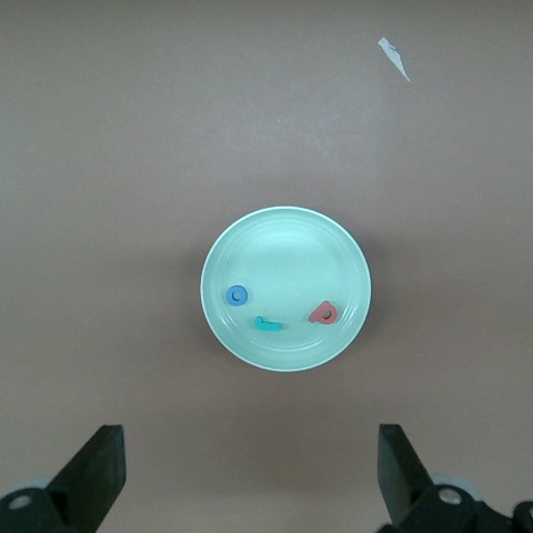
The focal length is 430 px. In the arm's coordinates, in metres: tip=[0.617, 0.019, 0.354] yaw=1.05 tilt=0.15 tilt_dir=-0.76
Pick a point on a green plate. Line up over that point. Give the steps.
Green plate: pixel (294, 261)
Going straight down, the gripper lands at: (281, 254)
Error right in the picture ≈ 0.016 m
Error up in the picture ≈ -0.008 m
Picture right, in the arm's axes = (cos(yaw), sin(yaw)) = (cos(1.05), sin(1.05)) = (0.498, 0.867)
Picture up, in the arm's axes = (-sin(yaw), cos(yaw)) = (-0.867, 0.498)
Move = error right * picture right + error up * picture up = 0.016 * (0.498, 0.867) + (-0.008) * (-0.867, 0.498) = (0.015, 0.010) m
Goal = tip + move = (0.617, 0.019) + (0.015, 0.010) = (0.632, 0.029) m
Distance to move = sqrt(0.015^2 + 0.010^2) = 0.018 m
Lined up before the move (within 0.02 m)? 0.018 < 0.02, so yes
